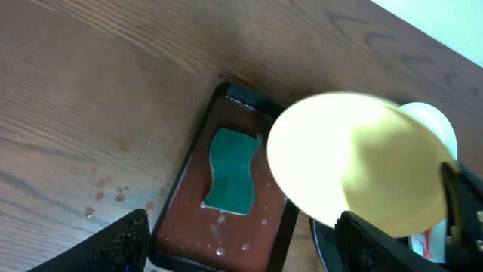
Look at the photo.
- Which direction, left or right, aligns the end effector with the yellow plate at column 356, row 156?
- right
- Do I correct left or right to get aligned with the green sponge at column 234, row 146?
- left
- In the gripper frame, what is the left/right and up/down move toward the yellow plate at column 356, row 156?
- right 119 mm, then down 58 mm
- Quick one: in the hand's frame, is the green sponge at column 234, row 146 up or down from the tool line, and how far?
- down 103 mm
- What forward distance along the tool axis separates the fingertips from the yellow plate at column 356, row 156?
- 150 mm
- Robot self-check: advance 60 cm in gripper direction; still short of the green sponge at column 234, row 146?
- nope
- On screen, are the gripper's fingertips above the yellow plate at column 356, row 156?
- nope
